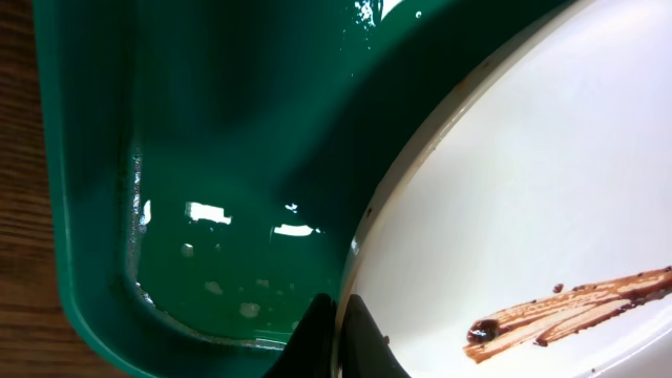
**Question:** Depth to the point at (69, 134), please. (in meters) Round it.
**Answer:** 0.08 meters

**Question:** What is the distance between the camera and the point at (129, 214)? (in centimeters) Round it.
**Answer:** 10 centimeters

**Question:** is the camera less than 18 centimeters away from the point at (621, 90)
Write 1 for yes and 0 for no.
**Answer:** 1

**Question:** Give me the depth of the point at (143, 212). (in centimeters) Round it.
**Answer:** 10 centimeters

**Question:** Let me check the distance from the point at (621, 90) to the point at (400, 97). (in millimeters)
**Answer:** 62 millimeters

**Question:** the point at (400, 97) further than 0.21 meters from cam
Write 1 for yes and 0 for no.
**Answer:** 0

